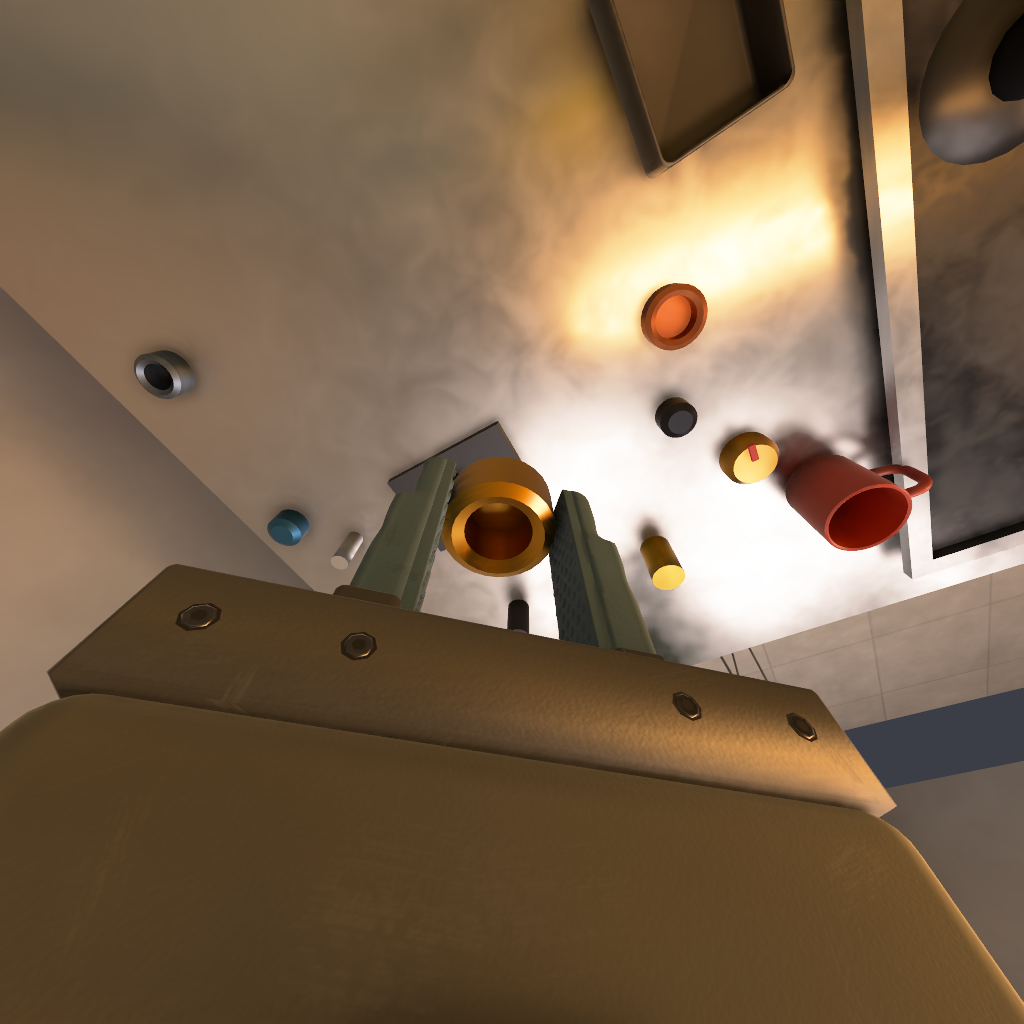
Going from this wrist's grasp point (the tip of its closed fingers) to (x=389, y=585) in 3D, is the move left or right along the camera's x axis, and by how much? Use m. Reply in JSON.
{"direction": "left", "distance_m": 0.022}

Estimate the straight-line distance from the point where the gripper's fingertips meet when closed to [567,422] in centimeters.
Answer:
34.6

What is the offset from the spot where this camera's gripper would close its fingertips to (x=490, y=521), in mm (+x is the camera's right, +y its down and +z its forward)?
(-5, 9, 9)

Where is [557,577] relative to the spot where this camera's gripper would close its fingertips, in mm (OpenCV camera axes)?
(17, 26, -25)

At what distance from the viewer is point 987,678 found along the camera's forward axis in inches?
78.20

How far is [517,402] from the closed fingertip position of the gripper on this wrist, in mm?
336

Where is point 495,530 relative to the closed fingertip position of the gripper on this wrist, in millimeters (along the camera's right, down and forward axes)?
(-3, 13, 11)

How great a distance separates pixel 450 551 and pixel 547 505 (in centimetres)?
3.8

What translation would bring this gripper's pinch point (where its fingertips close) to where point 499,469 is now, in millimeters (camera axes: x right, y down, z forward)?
(-1, -9, -13)

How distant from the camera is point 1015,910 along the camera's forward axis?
197.6 cm

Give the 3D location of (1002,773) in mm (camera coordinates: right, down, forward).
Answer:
(2804, 1495, 2331)

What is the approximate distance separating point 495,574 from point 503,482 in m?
0.037

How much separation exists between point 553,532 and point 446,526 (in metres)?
0.037

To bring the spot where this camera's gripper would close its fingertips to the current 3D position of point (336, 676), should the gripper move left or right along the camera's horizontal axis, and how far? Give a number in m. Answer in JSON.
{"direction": "left", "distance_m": 0.019}

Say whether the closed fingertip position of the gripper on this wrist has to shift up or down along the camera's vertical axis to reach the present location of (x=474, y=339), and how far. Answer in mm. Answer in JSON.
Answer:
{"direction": "up", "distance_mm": 178}

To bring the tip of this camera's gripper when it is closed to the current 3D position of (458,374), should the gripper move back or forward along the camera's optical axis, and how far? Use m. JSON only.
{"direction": "forward", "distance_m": 0.300}

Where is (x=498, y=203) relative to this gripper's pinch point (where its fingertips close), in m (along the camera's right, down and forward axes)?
(-0.009, -0.277, 0.221)

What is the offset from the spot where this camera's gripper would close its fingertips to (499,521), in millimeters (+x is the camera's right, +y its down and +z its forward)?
(-2, 9, 9)

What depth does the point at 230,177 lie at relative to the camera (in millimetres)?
370

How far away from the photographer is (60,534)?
62.7cm
